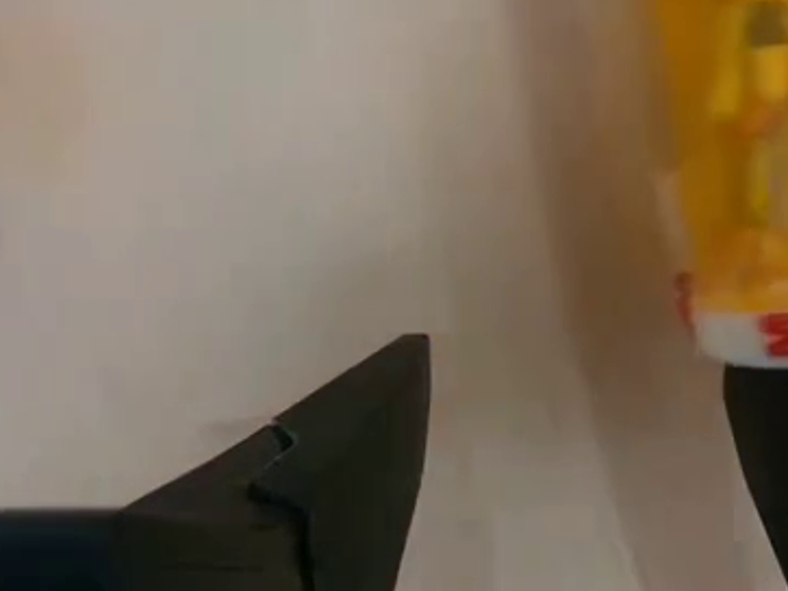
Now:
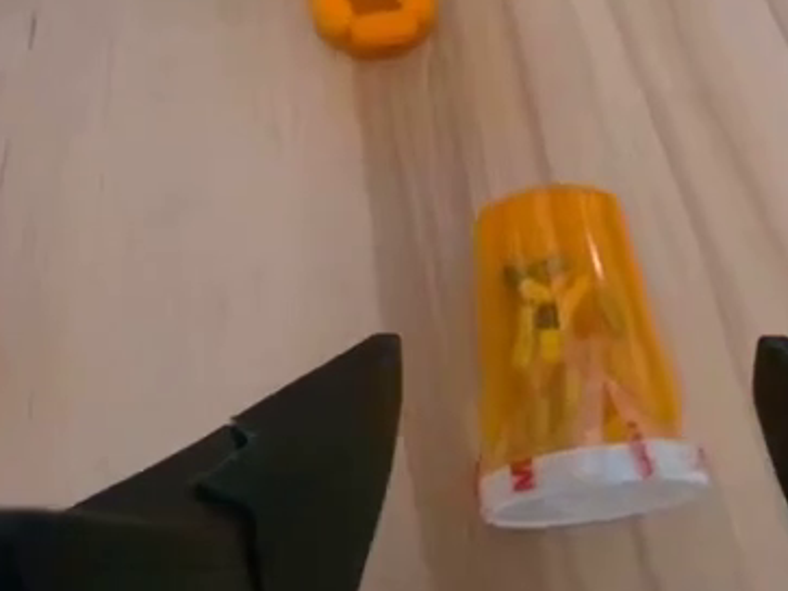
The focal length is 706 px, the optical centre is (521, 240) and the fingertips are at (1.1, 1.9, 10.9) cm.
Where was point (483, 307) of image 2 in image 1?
[664, 2]
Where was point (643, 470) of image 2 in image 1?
out of view
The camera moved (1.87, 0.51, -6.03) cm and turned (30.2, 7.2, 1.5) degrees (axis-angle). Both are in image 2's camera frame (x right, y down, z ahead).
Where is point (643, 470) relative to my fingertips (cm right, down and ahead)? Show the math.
Match in image 1: out of view, so can't triangulate
Depth ≈ 12.4 cm
Right of the camera = (x − centre x) × depth / focal length = (643 − 521) × 12.4 / 706 = 2.1 cm
Down from the camera = (y − centre y) × depth / focal length = (470 − 240) × 12.4 / 706 = 4.0 cm
From the fingertips = (right, down, depth) − fingertips = (2.1, 4.0, 12.4) − (1.1, 1.9, 10.9) = (1.0, 2.1, 1.5) cm
Between the fingers? no
